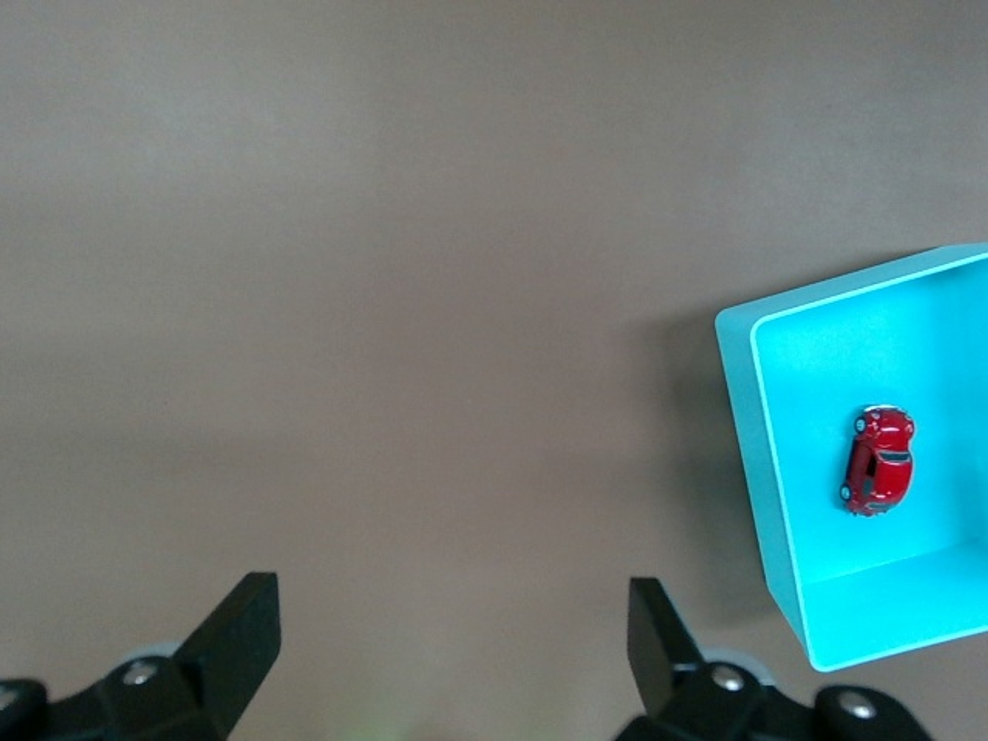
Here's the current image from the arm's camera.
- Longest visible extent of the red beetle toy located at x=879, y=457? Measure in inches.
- That's around 4.2 inches.
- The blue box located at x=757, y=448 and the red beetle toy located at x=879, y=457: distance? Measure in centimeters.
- 12.8 centimeters or so.
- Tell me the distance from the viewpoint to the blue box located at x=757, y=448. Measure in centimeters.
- Looks like 51.0 centimeters.
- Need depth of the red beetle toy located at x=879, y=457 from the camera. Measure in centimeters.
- The depth is 53.9 centimeters.
